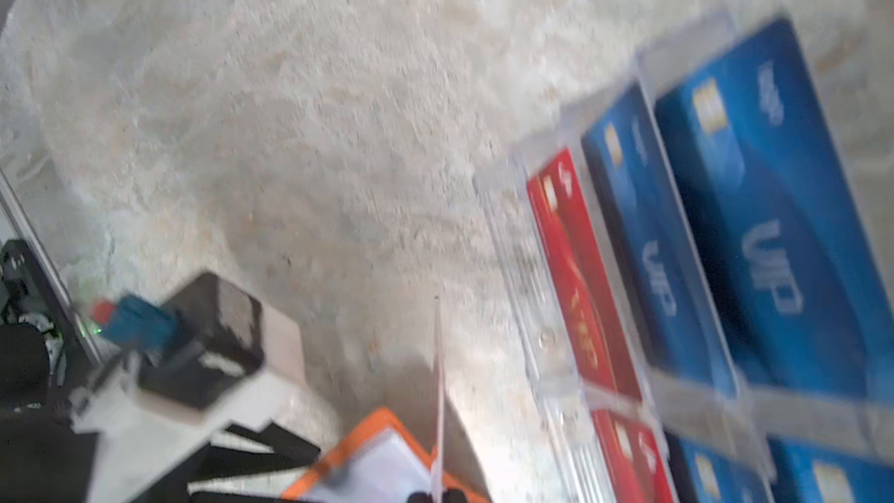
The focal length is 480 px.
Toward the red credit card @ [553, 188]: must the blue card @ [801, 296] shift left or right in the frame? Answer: left
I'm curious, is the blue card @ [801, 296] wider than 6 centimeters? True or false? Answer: false
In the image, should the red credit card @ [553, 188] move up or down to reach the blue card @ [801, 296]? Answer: down
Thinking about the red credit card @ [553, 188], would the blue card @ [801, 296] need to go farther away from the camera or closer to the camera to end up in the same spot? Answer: farther
